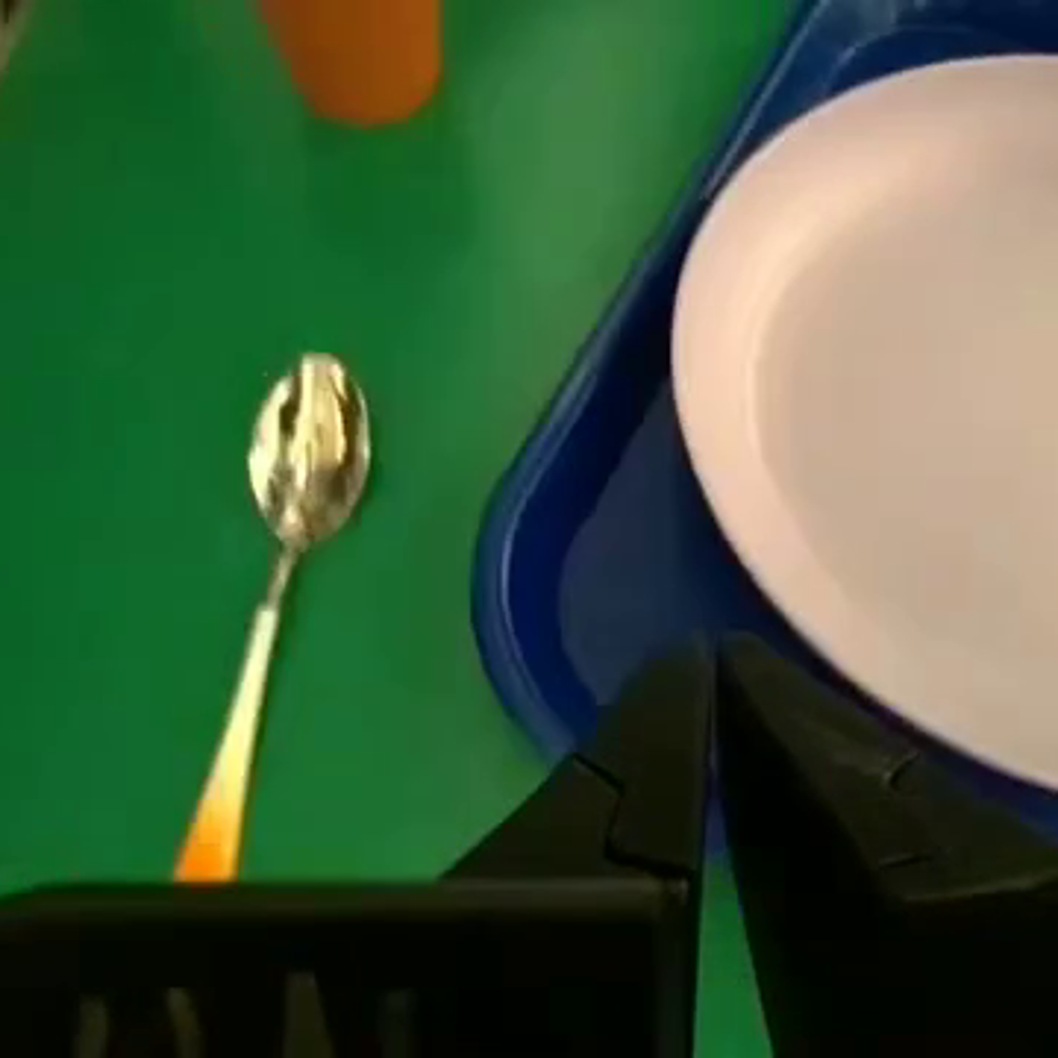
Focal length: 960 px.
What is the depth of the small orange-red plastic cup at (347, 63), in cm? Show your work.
True span ~ 5.3 cm
Opposite edges: (286, 63), (439, 63)
Span in pixels = 439 - 286 = 153 px
Depth = focal length * true span / span in pixels = 960 * 5.3 / 153 = 33.3 cm
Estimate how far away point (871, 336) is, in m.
0.298
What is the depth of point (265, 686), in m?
0.257
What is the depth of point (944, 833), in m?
0.064
